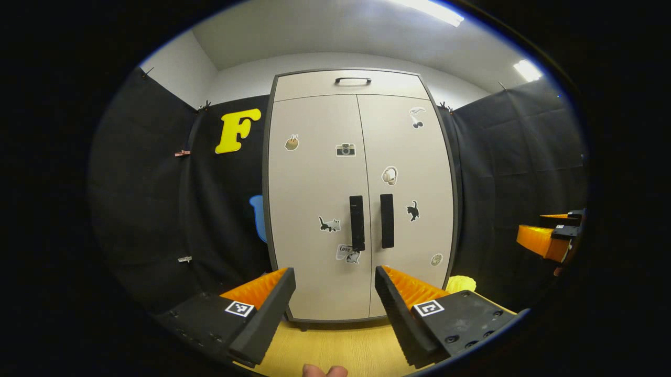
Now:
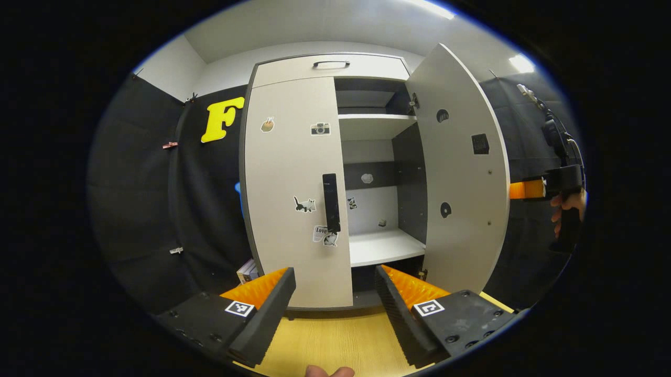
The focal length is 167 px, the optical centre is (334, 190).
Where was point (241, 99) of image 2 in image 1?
[257, 111]
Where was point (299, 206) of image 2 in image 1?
[323, 226]
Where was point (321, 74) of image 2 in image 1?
[344, 91]
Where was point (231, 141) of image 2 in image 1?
[247, 154]
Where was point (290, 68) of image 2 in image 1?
[312, 83]
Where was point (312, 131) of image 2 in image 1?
[338, 151]
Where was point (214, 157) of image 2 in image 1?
[228, 169]
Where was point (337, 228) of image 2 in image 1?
[362, 247]
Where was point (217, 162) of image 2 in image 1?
[232, 174]
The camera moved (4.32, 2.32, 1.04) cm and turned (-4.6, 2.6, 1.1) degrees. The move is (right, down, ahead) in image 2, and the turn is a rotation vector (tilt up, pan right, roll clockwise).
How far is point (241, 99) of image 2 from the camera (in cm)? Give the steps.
Same point in image 1: (257, 111)
Lens distortion: too large to triangulate
Depth by eye ≈ 75.3 cm
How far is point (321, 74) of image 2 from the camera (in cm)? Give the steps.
Same point in image 1: (344, 91)
Lens distortion: too large to triangulate
Depth by eye ≈ 38.6 cm
